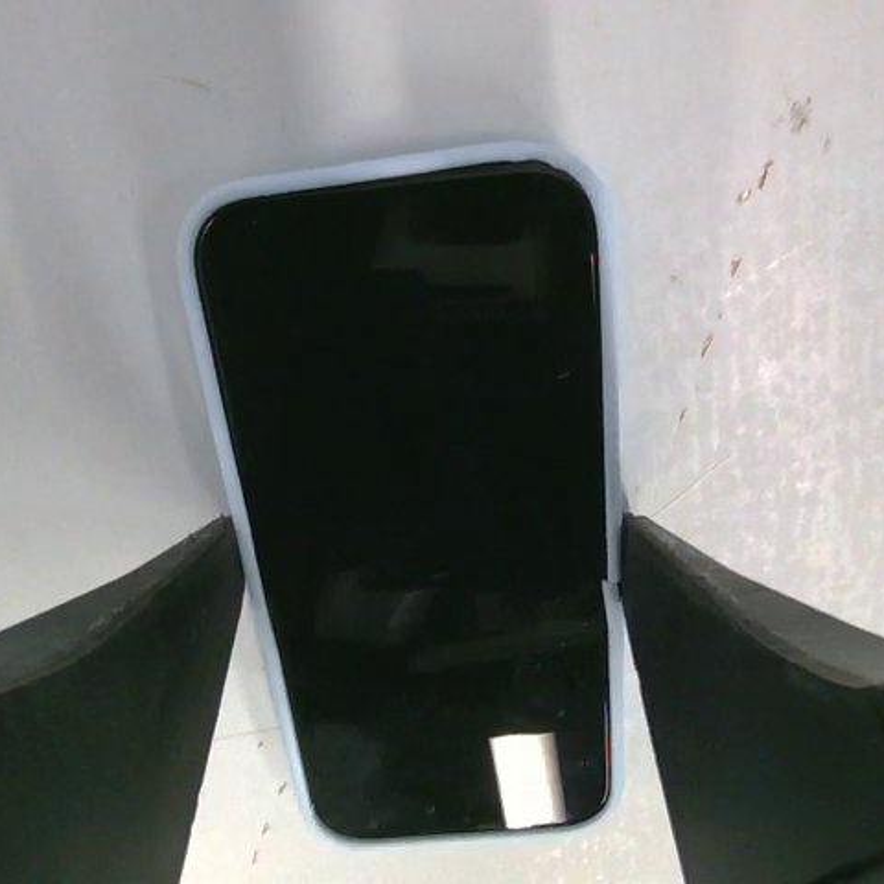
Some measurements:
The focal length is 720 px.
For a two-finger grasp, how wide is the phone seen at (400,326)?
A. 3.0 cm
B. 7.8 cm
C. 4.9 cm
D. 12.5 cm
B.
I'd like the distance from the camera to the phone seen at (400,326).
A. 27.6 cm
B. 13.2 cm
B.
